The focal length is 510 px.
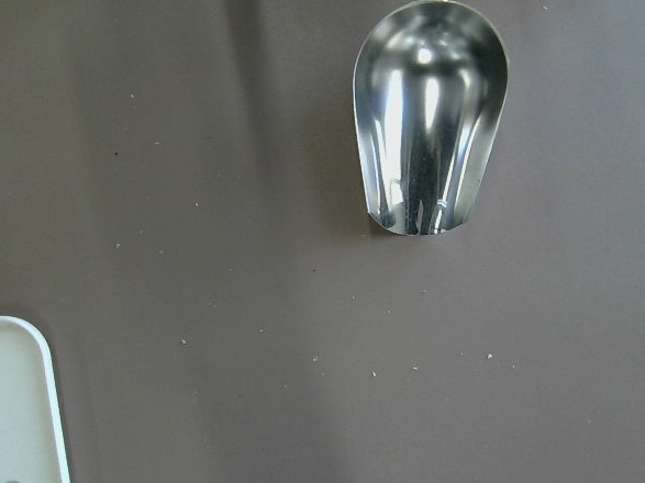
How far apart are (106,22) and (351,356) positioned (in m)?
0.300

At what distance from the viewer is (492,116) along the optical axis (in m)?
0.323

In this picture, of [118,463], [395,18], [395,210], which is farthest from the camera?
[118,463]

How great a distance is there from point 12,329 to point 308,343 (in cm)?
21.5

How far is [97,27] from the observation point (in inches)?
14.65

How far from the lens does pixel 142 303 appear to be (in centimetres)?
36.6

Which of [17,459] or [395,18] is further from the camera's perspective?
[17,459]

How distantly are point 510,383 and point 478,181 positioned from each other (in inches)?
5.54

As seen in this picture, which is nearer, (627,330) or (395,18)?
(395,18)

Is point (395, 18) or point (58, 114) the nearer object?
point (395, 18)

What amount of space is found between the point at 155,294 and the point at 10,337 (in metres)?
0.111

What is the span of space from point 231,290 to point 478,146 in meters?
0.194

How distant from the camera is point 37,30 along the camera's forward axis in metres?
0.375

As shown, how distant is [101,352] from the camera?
14.47 inches

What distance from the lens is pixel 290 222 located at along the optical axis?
1.182 feet

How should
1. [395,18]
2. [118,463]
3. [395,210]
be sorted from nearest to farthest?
[395,18] → [395,210] → [118,463]

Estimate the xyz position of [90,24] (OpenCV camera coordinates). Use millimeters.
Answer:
(-170, -159, 372)

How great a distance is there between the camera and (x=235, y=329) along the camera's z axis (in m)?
0.361

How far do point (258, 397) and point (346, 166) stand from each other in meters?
0.176

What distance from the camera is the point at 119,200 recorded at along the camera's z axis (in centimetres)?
36.9

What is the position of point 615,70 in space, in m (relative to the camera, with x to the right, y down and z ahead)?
(0.201, -0.117, 0.347)

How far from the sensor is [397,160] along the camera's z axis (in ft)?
1.100

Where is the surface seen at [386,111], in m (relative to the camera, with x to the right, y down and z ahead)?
(0.041, -0.085, 0.330)
